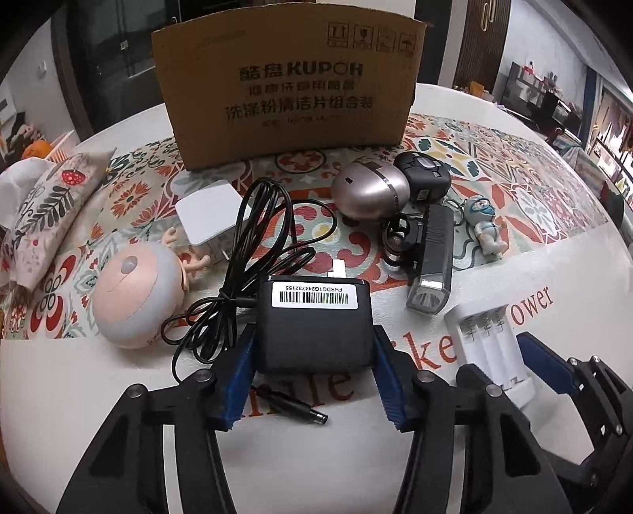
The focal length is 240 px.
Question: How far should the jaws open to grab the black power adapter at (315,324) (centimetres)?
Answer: I'd say 5 centimetres.

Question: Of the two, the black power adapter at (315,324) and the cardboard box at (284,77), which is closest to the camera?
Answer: The black power adapter is in front.

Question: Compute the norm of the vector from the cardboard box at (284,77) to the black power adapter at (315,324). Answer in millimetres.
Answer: 179 millimetres

